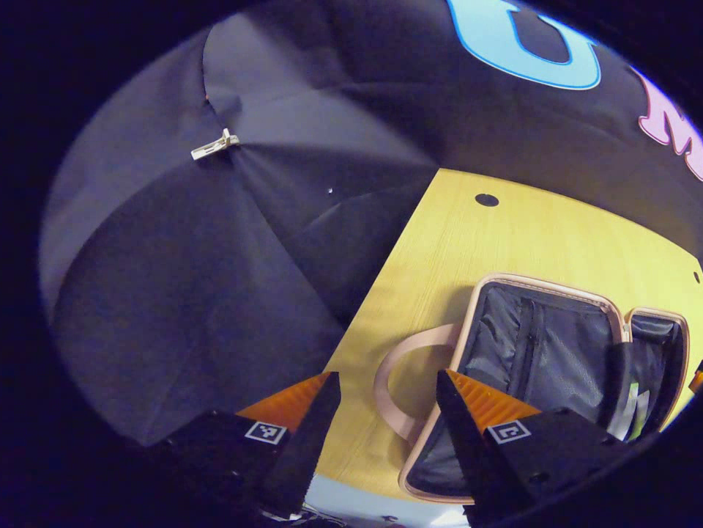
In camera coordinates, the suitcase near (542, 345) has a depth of 18.0 cm.
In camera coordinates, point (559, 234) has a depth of 33.9 cm.
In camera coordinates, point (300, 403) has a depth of 9.6 cm.
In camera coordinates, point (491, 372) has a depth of 17.9 cm.
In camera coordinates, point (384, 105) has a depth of 44.7 cm.
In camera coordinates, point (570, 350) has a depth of 16.3 cm.
